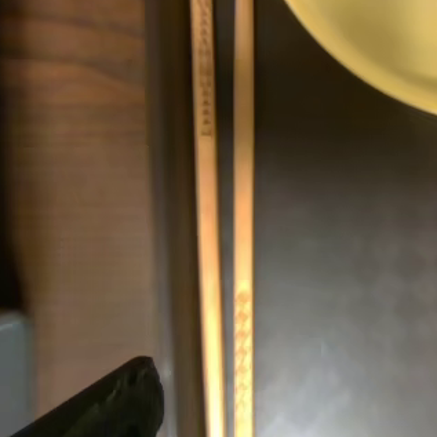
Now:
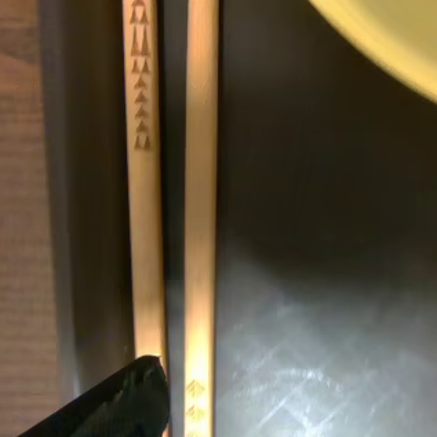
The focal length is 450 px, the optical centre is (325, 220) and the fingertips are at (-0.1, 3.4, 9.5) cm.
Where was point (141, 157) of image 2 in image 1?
[205, 140]
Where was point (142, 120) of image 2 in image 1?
[206, 108]
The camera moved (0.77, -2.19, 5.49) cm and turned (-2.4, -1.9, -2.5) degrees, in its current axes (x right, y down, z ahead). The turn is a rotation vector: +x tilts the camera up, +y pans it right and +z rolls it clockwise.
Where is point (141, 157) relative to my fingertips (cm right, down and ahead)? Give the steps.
In image 1: (205, 140)
Lens distortion: small
With the camera's turn undone = (205, 140) rotated by (2.4, 1.9, 2.5) degrees = (224, 116)
Disparity in x = 224 - 141 = 83 px
Pixels from centre = 224 - 325 = -101 px
Depth = (focal length · move right - pixels from centre · move ahead) / disparity = (450 · 0.77 - (-101) · 5.49) / 83 = (346.5 - (-554.49)) / 83 = 900.99 / 83 = 10.9 cm
Right of the camera = (x - centre x) · depth / focal length = (141 - 325) · 10.9 / 450 = -4.5 cm
Down from the camera = (y - centre y) · depth / focal length = (157 - 220) · 10.9 / 450 = -1.5 cm
Offset = (right, down, depth) - fingertips = (-4.5, -1.5, 10.9) - (-0.1, 3.4, 9.5) = (-4.4, -4.9, 1.4) cm
Between the fingers? no
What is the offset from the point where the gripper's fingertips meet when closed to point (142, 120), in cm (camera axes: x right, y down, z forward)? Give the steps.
In image 1: (206, 108)
Lens distortion: small
With the camera's turn undone = (206, 108) rotated by (2.4, 1.9, 2.5) degrees = (226, 84)
Disparity in x = 226 - 142 = 84 px
Pixels from centre = 226 - 325 = -99 px
Depth = (focal length · move right - pixels from centre · move ahead) / disparity = (450 · 0.77 - (-99) · 5.49) / 84 = (346.5 - (-543.51)) / 84 = 890.01 / 84 = 10.6 cm
Right of the camera = (x - centre x) · depth / focal length = (142 - 325) · 10.6 / 450 = -4.3 cm
Down from the camera = (y - centre y) · depth / focal length = (120 - 220) · 10.6 / 450 = -2.4 cm
Offset = (right, down, depth) - fingertips = (-4.3, -2.4, 10.6) - (-0.1, 3.4, 9.5) = (-4.2, -5.8, 1.1) cm
Between the fingers? no
